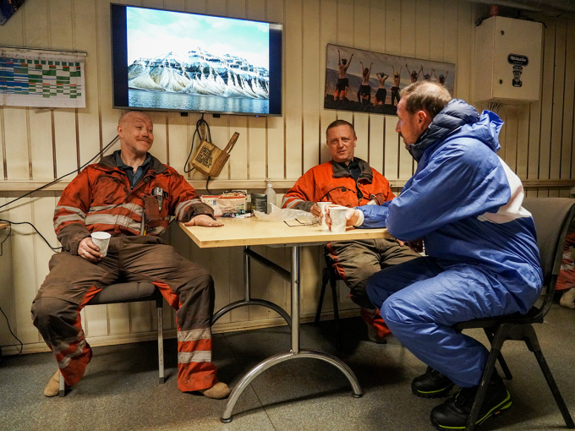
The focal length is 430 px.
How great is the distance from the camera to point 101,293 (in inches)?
78.5

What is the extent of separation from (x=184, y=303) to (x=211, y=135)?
1187mm

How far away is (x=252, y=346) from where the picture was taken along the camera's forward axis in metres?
2.61

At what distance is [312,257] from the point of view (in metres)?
3.05

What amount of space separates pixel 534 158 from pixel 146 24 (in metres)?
3.27

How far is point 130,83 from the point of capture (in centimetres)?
250

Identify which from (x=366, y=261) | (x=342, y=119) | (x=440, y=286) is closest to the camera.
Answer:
(x=440, y=286)

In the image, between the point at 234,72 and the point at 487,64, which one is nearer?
the point at 234,72

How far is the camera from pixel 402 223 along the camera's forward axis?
162cm

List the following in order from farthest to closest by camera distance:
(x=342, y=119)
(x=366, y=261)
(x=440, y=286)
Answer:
1. (x=342, y=119)
2. (x=366, y=261)
3. (x=440, y=286)

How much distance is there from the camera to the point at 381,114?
3.19 m

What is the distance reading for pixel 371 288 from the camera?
6.55ft

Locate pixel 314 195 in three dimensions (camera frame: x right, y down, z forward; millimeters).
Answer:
(172, -129, 2789)

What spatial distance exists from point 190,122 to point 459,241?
1783 mm

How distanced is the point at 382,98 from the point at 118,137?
1.85m

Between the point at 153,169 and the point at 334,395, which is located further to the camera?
the point at 153,169

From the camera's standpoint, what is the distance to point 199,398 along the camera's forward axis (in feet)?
6.48

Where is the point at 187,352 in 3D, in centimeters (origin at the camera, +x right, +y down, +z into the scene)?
(-46, 62, 196)

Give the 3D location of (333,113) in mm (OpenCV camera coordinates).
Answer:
(326, -720, 3045)

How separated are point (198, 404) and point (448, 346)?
111 cm

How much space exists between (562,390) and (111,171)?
2.51 metres

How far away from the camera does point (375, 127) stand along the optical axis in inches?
125

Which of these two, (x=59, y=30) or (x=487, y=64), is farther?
(x=487, y=64)
